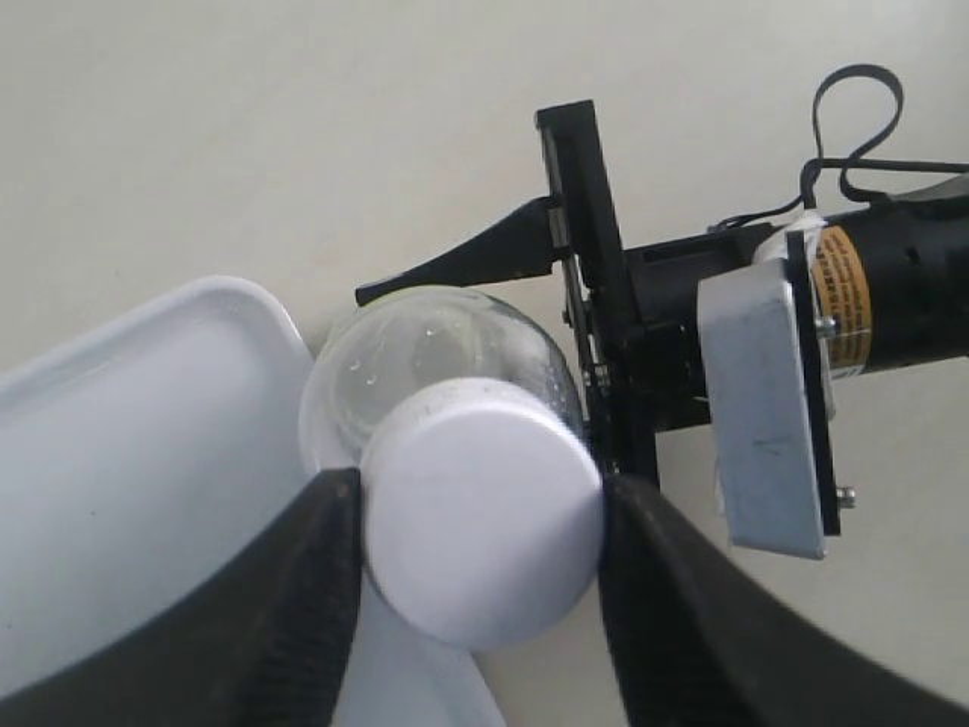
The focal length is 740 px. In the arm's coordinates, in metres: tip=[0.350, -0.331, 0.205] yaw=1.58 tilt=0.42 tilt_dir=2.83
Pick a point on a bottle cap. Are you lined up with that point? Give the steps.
Bottle cap: pixel (482, 514)
Going straight down, the gripper lands at: (419, 417)
Error right in the picture: about -0.004 m
Error up in the picture: about 0.006 m (measured in the arm's xy plane; from this camera angle, the point appears below the landing spot)
Picture right, in the arm's axes = (cos(yaw), sin(yaw)) = (cos(1.58), sin(1.58)) = (-0.009, 1.000)
Picture up, in the arm's axes = (-sin(yaw), cos(yaw)) = (-1.000, -0.009)
Move = error right * picture right + error up * picture up = -0.004 * (-0.009, 1.000) + 0.006 * (-1.000, -0.009) = (-0.006, -0.004) m
Target = tip + move = (0.350, -0.331) + (-0.006, -0.004) = (0.344, -0.335) m
Length of the move = sqrt((-0.006)^2 + (-0.004)^2) = 0.007 m
Lined up (within 0.02 m)? 0.007 < 0.02, so yes
